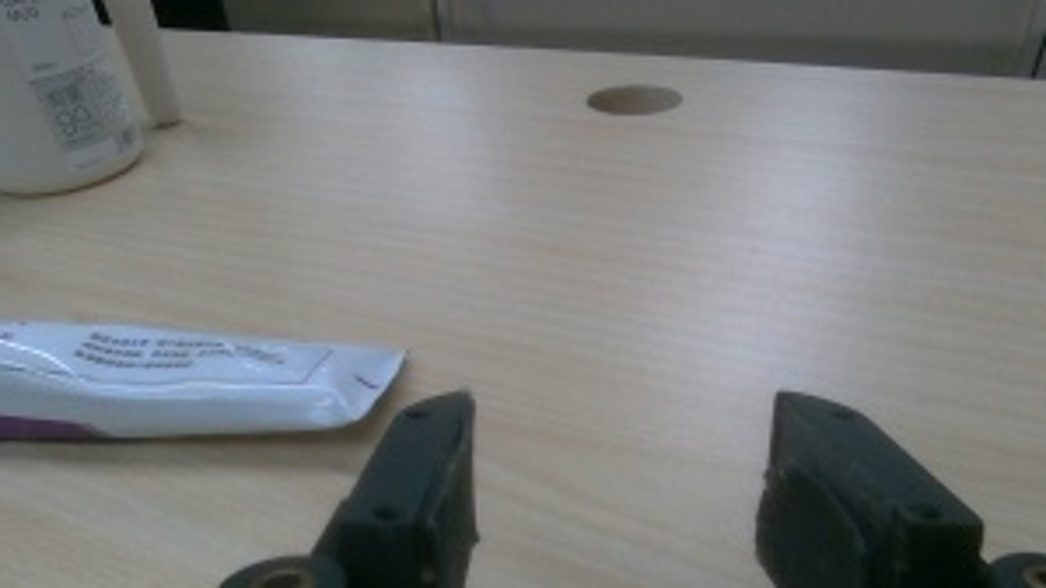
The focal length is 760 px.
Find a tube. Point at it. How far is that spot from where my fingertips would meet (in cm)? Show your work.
Where the fingertips would meet: at (611, 443), depth ≈ 11.2 cm
Tube: at (75, 376), depth ≈ 18.9 cm
Forward = object depth - fingertip depth = 18.9 - 11.2 = 7.7 cm
Right of the fingertips ≈ -12.8 cm
Down from the fingertips ≈ -1.2 cm
Straight-line distance = √(forward² + right² + down²) = √(7.7² + (-12.8)² + (-1.2)²) = 15.0 cm
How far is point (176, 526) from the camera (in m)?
0.177
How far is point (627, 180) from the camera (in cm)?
31.7
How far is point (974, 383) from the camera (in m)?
0.200
